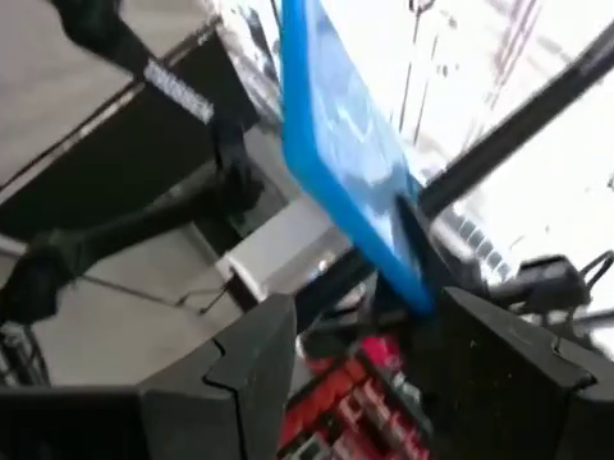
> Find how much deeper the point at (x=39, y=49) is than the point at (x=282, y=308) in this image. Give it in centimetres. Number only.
167.7
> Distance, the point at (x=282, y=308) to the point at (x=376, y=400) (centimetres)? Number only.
214.8
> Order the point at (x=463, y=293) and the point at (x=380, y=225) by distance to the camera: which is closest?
point at (x=463, y=293)
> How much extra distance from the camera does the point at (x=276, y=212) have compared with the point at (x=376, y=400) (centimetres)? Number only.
328.9
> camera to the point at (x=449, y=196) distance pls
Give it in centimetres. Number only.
47.8
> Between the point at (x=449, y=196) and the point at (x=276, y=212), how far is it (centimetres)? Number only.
488.2
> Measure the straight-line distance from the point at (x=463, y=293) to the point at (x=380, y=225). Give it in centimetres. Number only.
10.1
